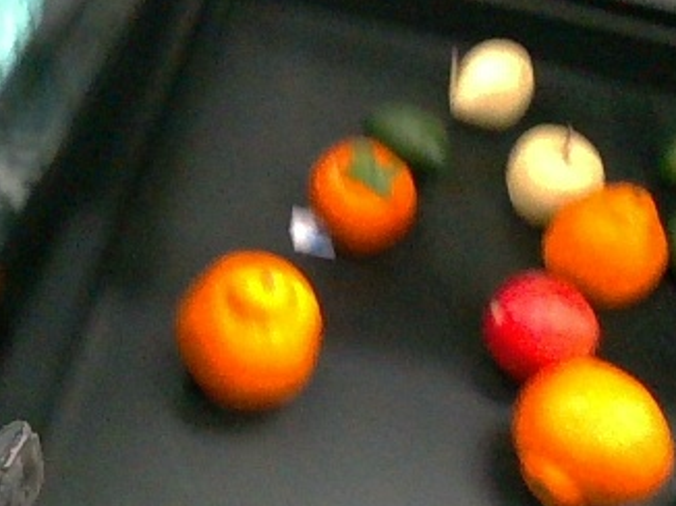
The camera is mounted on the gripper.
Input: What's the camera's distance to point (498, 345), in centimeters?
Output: 60.4 centimeters.
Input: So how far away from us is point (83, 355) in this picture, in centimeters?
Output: 54.0 centimeters.
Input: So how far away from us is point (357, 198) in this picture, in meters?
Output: 0.656 meters.
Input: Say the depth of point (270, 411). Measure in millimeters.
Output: 545 millimeters.
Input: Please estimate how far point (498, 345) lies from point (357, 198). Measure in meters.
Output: 0.158 meters.
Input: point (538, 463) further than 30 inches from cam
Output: No.
